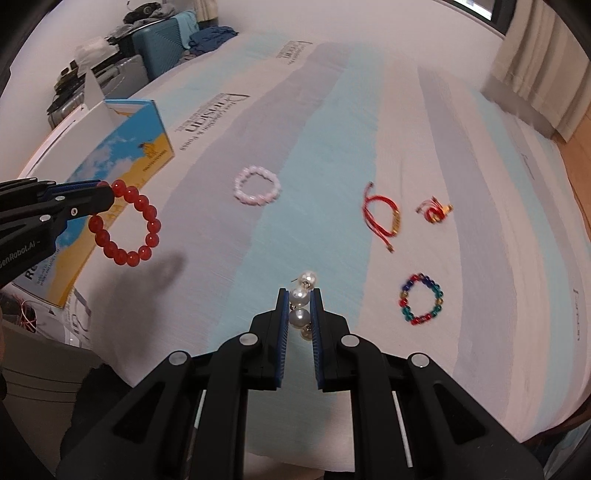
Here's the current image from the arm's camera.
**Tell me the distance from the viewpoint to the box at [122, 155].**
23.6 centimeters

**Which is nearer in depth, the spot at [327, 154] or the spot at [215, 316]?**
the spot at [215, 316]

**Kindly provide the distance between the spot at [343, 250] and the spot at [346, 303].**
6.5 centimeters

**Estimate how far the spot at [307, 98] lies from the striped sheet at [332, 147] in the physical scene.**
21.8 centimeters

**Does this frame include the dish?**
no

